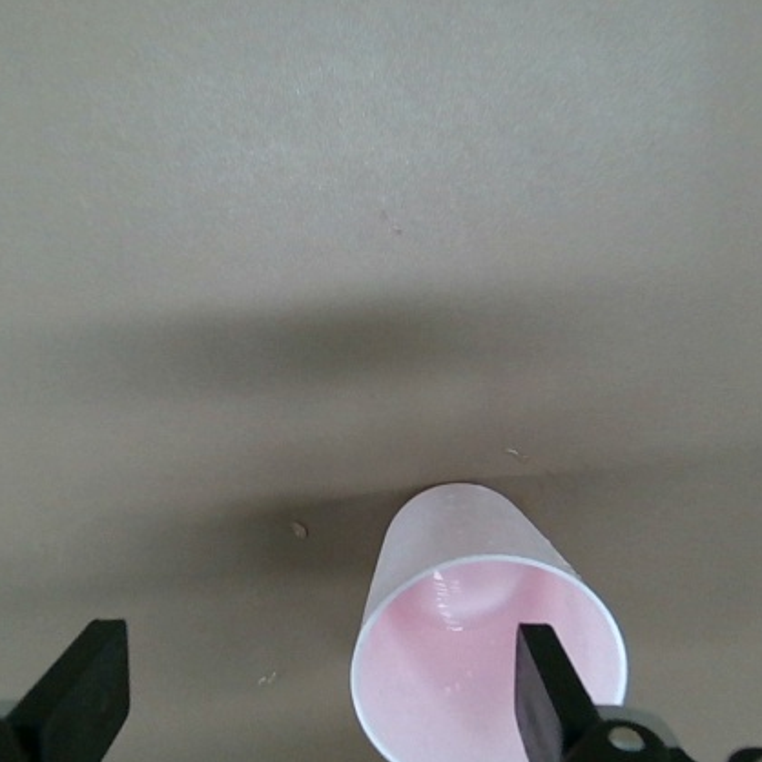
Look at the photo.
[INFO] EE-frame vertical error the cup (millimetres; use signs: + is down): 48
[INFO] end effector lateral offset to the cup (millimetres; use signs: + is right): 28
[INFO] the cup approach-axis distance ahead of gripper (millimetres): 62
